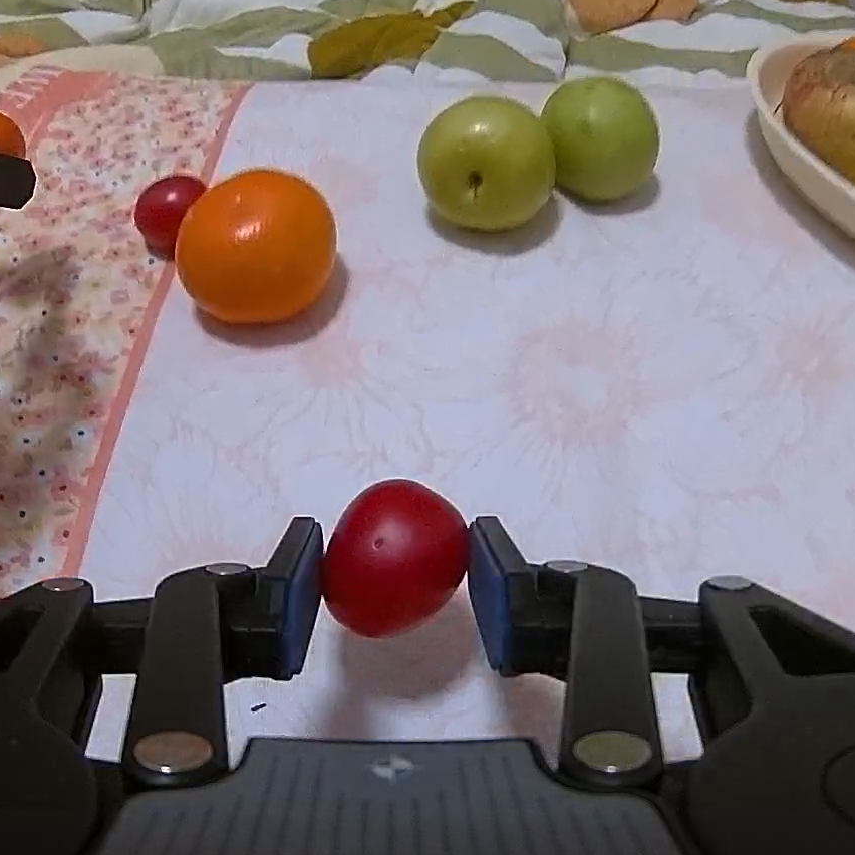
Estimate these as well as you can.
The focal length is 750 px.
If you walked around to the far side and faced the camera, would the red tomato-like fruit at (392, 558) be on your right or left relative to the large yellowish fruit at (853, 113)?
right
From the camera's view, would pushing the large yellowish fruit at (853, 113) on its right side make it slide toward the red tomato-like fruit at (392, 558)?
yes
